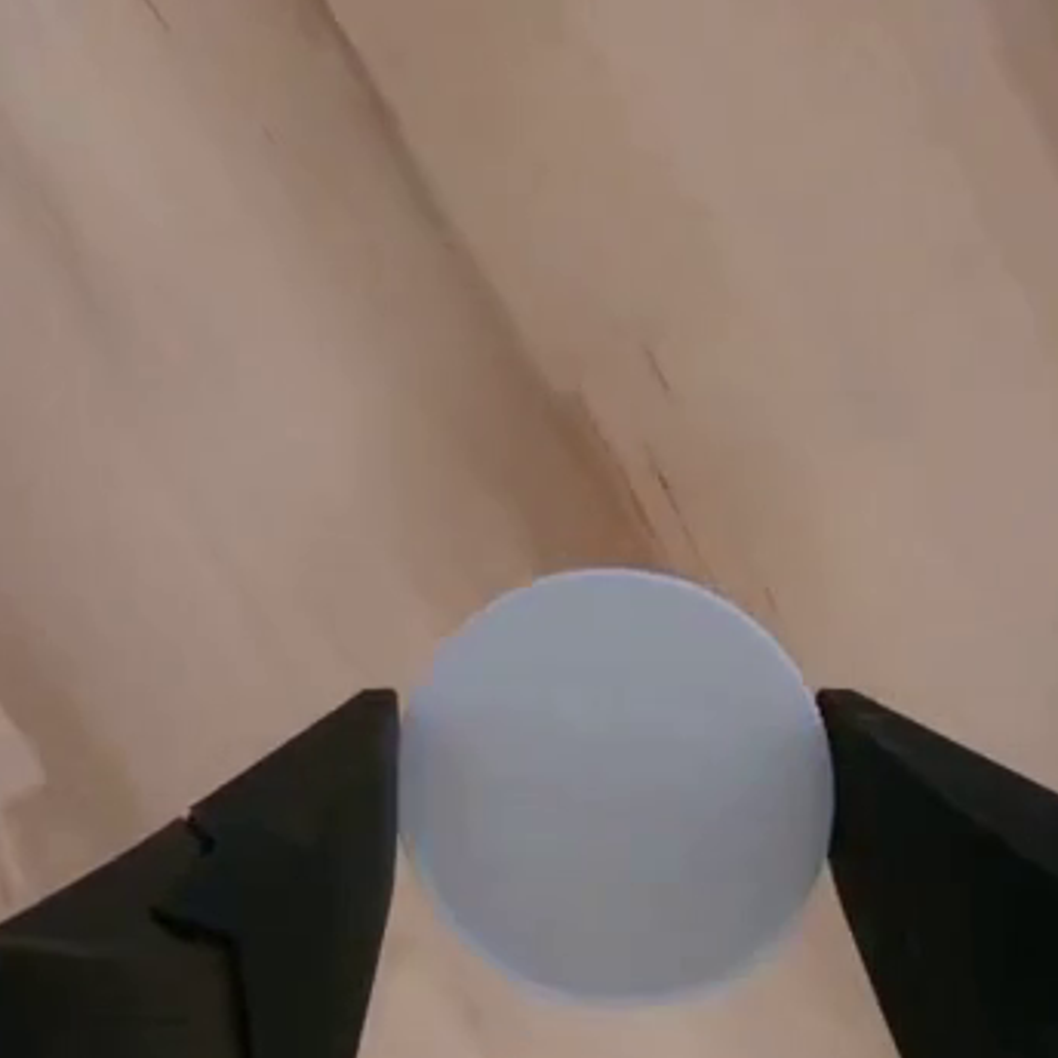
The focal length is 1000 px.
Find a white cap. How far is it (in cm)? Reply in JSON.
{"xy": [616, 764], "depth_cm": 10.0}
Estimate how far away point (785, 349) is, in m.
0.208
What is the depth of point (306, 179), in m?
0.204
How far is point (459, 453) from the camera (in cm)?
21.1
